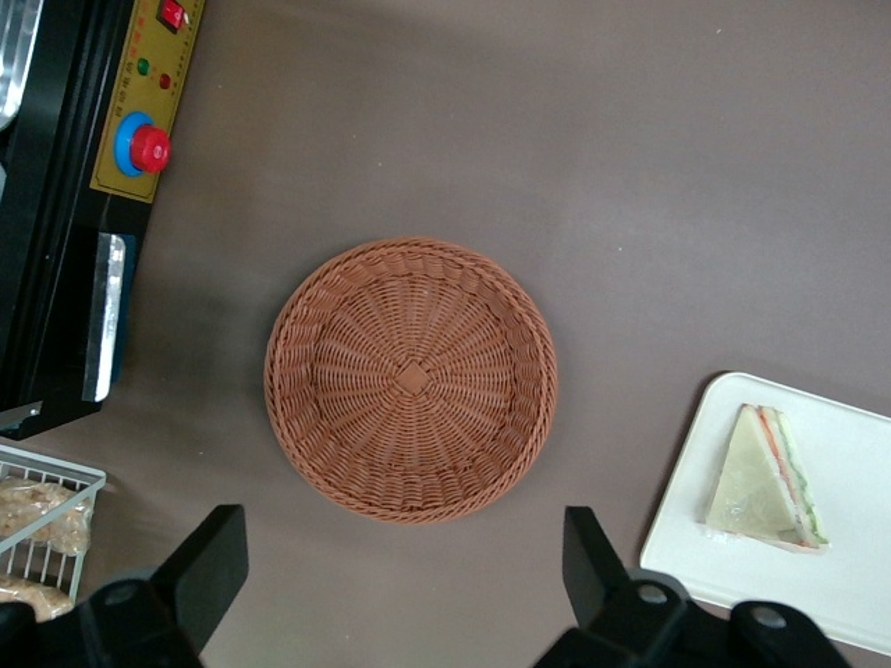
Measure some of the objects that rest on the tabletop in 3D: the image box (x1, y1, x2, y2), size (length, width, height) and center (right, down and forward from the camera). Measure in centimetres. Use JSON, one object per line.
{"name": "round wicker basket", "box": [265, 238, 557, 523], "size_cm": [28.4, 28.4, 5.8], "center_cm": [-3.5, 4.8, 56.5]}

